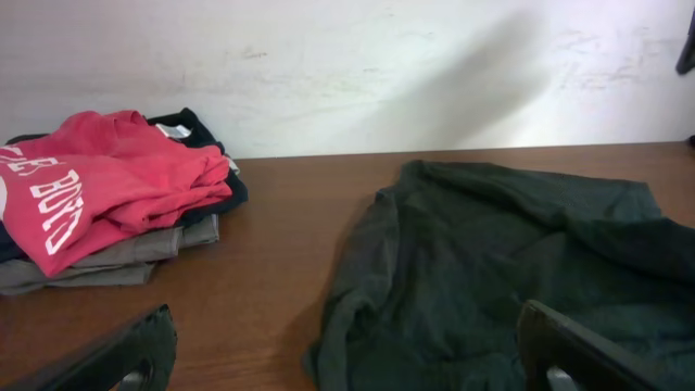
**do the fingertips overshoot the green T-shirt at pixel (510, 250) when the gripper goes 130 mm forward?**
No.

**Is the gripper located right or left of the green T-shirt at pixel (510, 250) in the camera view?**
Left.

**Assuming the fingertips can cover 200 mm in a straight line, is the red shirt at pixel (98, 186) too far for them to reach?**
Yes.

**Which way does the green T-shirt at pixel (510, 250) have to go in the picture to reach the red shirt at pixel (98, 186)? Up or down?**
Up.

